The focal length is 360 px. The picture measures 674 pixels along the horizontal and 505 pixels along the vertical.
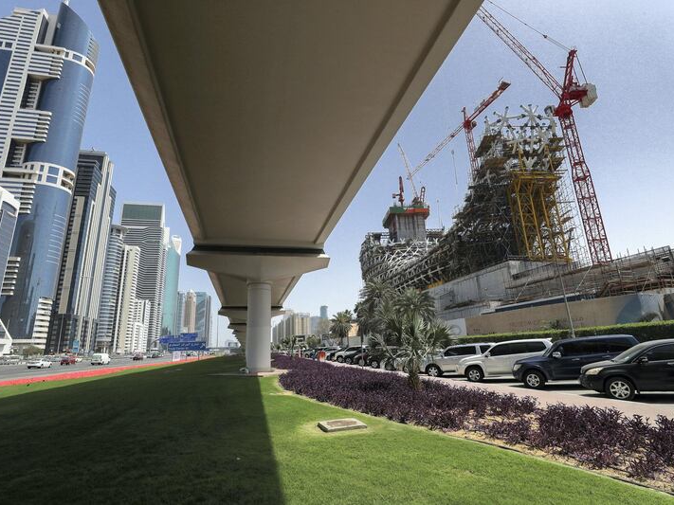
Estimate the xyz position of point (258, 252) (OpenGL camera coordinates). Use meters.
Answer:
(-4.29, 0.00, -19.74)

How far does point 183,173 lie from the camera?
37.3ft

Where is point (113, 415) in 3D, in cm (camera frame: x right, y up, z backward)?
(-581, -423, -941)

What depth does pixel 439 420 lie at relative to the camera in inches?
296

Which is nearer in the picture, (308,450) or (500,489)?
(500,489)

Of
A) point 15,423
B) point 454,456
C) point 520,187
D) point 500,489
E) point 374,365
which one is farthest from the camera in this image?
point 520,187

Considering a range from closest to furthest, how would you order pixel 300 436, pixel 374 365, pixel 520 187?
pixel 300 436, pixel 374 365, pixel 520 187

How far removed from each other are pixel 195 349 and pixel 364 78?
38.9 m

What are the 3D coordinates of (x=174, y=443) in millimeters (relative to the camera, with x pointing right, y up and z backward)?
(-2930, -3459, -6550)

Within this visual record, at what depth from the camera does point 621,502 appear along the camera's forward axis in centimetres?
389

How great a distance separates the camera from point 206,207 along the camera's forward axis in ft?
48.6

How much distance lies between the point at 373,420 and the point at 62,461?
5890 mm

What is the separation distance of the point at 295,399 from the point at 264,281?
12179mm

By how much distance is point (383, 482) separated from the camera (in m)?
4.62

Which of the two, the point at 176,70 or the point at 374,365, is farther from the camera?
the point at 374,365

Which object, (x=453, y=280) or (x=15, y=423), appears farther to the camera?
(x=453, y=280)

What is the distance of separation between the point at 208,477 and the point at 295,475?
3.83 ft

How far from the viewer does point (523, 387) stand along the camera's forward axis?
13.8 metres

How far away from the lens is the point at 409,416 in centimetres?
817

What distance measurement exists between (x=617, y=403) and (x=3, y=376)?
38.2 m

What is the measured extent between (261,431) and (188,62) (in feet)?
24.5

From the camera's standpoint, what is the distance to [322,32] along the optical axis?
6.42 metres

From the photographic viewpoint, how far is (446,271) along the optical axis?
66.6 meters
